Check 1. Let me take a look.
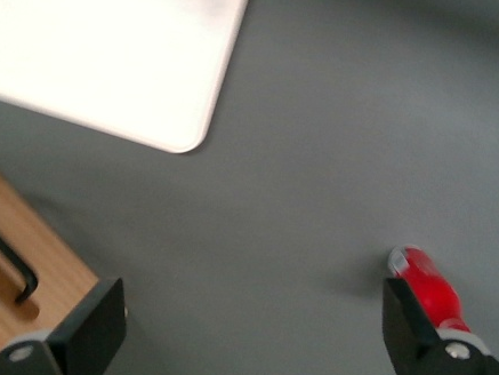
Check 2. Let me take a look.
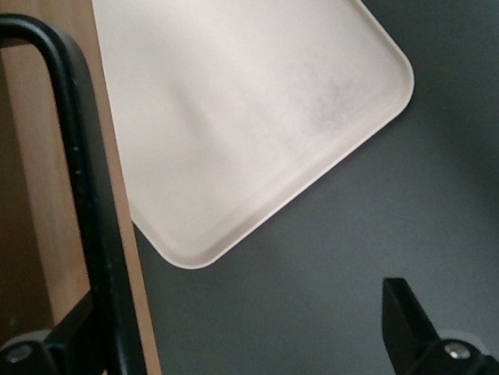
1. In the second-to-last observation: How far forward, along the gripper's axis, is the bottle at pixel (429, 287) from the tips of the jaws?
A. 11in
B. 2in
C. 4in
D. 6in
A.
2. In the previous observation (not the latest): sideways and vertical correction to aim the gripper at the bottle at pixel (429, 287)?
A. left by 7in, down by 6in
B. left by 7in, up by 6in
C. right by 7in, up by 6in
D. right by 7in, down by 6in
D.
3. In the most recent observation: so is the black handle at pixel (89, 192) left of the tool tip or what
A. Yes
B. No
A.
